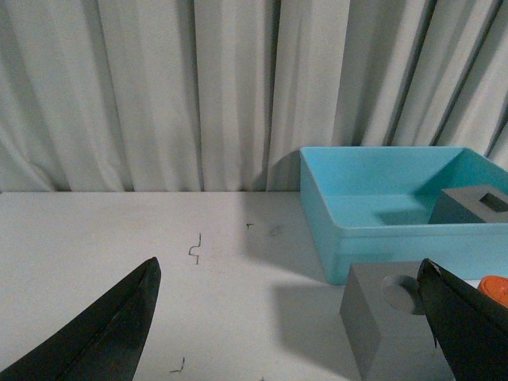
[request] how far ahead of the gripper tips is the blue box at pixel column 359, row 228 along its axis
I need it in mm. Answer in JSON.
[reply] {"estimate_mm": 211}
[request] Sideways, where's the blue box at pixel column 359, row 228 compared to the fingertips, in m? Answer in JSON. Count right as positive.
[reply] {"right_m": 0.110}
